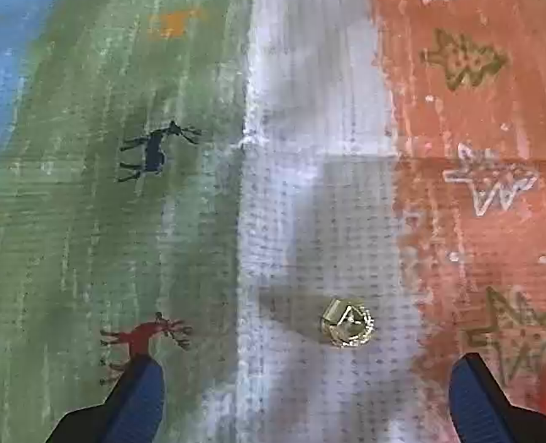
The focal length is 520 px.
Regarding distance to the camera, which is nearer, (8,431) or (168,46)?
(8,431)

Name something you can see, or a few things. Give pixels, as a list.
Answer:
- small gold ring [348,324]

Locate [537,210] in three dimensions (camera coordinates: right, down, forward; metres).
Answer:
(0.110, -0.005, 0.198)

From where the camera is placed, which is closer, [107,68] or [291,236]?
[291,236]

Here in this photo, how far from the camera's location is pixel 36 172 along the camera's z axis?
216mm

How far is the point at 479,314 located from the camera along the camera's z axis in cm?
18.1

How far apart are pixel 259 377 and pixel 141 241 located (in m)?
0.07

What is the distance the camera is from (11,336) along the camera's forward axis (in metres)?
0.18

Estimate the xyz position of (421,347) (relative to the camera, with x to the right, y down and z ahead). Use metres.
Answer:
(0.053, 0.045, 0.177)

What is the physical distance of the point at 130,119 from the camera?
22.4cm

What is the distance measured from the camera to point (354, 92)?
0.23 meters

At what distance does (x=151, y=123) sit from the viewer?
222mm

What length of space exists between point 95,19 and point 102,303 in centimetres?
15.9

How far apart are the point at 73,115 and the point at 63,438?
0.586ft

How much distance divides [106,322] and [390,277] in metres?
0.11

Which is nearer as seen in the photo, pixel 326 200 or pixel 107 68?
pixel 326 200

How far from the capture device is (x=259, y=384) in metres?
0.17

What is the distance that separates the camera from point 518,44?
23.8cm
